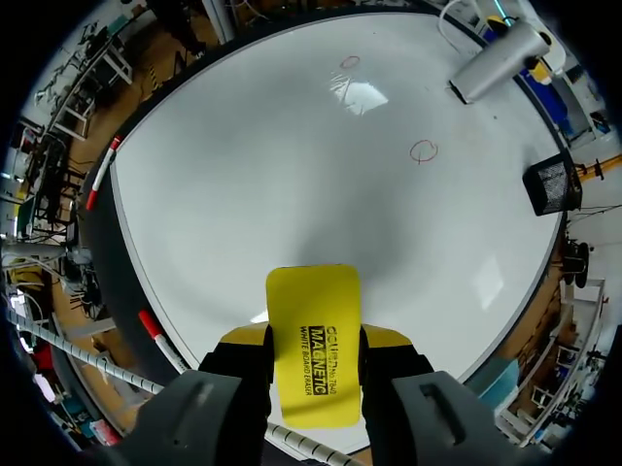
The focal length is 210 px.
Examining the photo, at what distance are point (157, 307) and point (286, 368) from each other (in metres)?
0.189

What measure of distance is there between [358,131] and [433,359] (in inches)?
10.34

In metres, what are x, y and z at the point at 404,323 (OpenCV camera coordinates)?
(0.087, 0.084, 0.175)

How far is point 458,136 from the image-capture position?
0.190 m

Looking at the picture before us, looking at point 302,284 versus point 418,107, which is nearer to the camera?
point 302,284

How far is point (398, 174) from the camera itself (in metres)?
0.186

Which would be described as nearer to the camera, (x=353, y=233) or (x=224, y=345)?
(x=224, y=345)

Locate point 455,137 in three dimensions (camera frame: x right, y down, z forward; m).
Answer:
(0.174, -0.126, 0.190)

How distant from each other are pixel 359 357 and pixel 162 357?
0.246 meters

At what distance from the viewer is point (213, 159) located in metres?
0.190

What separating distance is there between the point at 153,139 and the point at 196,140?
0.305ft

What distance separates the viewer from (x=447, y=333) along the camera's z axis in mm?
173

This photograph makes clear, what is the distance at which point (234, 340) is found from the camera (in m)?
0.084

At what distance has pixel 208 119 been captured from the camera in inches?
7.66

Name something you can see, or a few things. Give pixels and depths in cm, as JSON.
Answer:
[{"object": "yellow eraser", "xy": [313, 344], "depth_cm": 9.6}]

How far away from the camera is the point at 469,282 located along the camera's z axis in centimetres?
17.7

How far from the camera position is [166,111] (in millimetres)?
199

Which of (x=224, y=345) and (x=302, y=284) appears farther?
(x=302, y=284)
